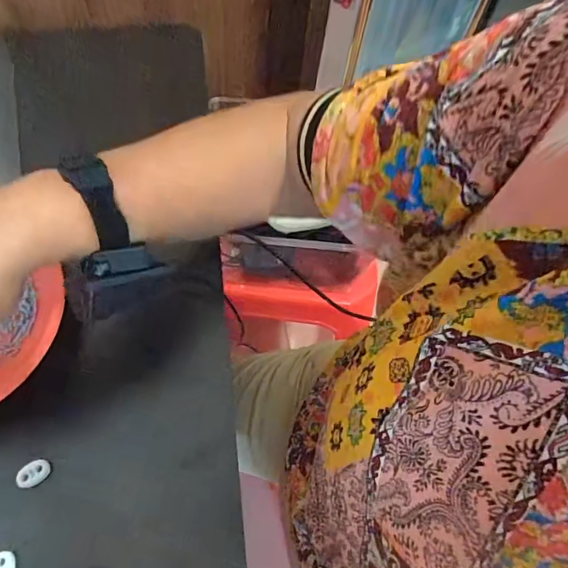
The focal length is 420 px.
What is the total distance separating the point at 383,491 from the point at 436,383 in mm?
72

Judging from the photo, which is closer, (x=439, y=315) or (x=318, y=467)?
(x=439, y=315)

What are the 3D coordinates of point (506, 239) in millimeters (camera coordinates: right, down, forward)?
(101, -19, 206)

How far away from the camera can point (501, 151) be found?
200 millimetres

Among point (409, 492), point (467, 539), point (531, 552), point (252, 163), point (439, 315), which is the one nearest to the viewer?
point (531, 552)

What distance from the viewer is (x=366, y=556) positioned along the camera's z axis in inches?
10.15

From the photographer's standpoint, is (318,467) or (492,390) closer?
(492,390)

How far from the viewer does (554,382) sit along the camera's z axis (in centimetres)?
17.5

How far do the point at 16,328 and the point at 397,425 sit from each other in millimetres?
303

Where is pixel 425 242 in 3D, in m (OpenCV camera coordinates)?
(0.083, -0.023, 0.262)

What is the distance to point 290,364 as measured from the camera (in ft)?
1.78

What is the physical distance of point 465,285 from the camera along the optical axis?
23.0cm

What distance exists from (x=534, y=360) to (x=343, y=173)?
148mm

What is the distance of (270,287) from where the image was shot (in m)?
0.71

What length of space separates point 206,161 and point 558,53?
0.19 m

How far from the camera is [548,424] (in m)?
0.18

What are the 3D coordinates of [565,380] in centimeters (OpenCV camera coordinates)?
(11.0, 3.9, 17.3)

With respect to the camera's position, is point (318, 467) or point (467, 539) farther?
point (318, 467)

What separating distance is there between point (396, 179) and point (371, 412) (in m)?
0.14

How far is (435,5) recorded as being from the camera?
3.062 feet

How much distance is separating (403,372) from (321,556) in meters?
0.19

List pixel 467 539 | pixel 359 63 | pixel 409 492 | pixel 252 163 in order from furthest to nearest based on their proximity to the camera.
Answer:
pixel 359 63 → pixel 252 163 → pixel 409 492 → pixel 467 539

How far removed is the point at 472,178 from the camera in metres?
0.22
